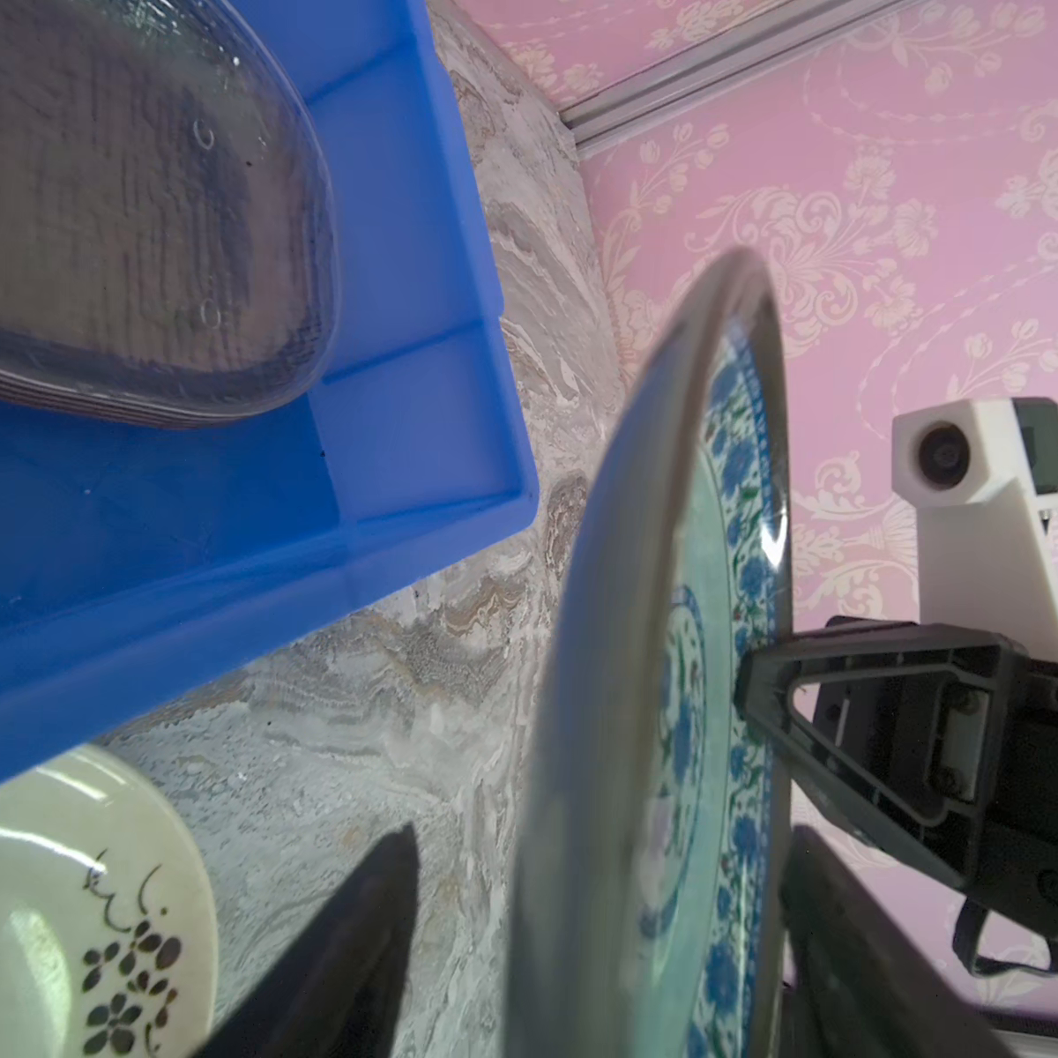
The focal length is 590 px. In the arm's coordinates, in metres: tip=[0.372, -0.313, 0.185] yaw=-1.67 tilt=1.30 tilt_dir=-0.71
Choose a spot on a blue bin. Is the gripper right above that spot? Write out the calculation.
Blue bin: at (22, 570)
Going straight down, the gripper lands at: (43, 840)
Offset right in the image ~ -0.027 m
Offset up in the image ~ 0.063 m
Image right, in the arm's axes = (cos(yaw), sin(yaw)) = (cos(-1.67), sin(-1.67)) = (-0.099, -0.995)
Image up, in the arm's axes = (-sin(yaw), cos(yaw)) = (0.995, -0.099)
Move = offset right * image right + offset up * image up = -0.027 * (-0.099, -0.995) + 0.063 * (0.995, -0.099) = (0.065, 0.021) m
Target = tip + move = (0.372, -0.313) + (0.065, 0.021) = (0.437, -0.292) m
Distance to move = sqrt(0.065**2 + 0.021**2) = 0.068 m
Lined up (within 0.02 m)? 0.068 >= 0.02, so no
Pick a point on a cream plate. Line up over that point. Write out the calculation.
Cream plate: at (17, 931)
Going straight down, the gripper lands at: (43, 840)
Offset right in the image ~ 0.001 m
Offset up in the image ~ -0.020 m
Image right, in the arm's axes = (cos(yaw), sin(yaw)) = (cos(-1.67), sin(-1.67)) = (-0.099, -0.995)
Image up, in the arm's axes = (-sin(yaw), cos(yaw)) = (0.995, -0.099)
Move = offset right * image right + offset up * image up = 0.001 * (-0.099, -0.995) + (-0.020) * (0.995, -0.099) = (-0.020, 0.001) m
Target = tip + move = (0.372, -0.313) + (-0.020, 0.001) = (0.352, -0.312) m
Distance to move = sqrt((-0.020)**2 + 0.001**2) = 0.02002 m
Lined up already (within 0.02 m)? 0.02002 >= 0.02, so no
